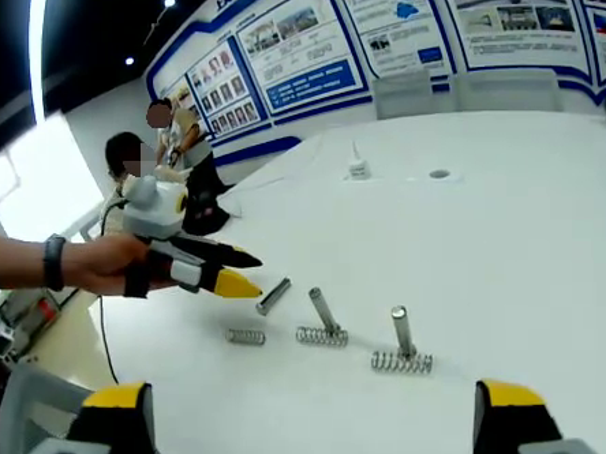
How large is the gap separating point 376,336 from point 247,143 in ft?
11.191

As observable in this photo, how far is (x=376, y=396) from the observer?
0.650 feet

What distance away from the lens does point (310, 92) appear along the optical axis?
2.485 m

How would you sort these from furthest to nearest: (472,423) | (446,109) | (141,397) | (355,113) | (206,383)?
1. (355,113)
2. (446,109)
3. (206,383)
4. (472,423)
5. (141,397)

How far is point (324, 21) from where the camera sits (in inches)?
76.75

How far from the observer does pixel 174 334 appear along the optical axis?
0.370 metres

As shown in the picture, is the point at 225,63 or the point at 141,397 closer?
the point at 141,397

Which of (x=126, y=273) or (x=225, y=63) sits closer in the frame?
(x=126, y=273)

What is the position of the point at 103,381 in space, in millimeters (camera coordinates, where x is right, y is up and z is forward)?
(-1422, -1030, 1428)

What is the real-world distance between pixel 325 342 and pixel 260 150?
3297 millimetres

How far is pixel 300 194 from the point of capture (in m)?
0.660

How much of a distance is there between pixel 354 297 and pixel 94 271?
29.3 cm

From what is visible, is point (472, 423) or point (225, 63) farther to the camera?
point (225, 63)

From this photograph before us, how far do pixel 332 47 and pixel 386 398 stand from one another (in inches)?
99.36

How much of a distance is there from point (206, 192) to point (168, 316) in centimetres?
34.3

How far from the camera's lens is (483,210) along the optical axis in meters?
0.352

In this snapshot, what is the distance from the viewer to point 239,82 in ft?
9.428

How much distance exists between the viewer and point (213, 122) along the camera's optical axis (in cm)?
350.0

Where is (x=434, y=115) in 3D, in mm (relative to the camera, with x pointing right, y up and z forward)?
(482, 427, 934)

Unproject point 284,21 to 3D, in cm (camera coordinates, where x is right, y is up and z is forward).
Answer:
(-18.7, 189.2, 213.0)

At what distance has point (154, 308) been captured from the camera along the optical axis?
0.455 meters

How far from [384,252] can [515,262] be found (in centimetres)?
16.8

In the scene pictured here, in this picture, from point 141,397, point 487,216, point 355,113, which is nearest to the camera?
point 141,397
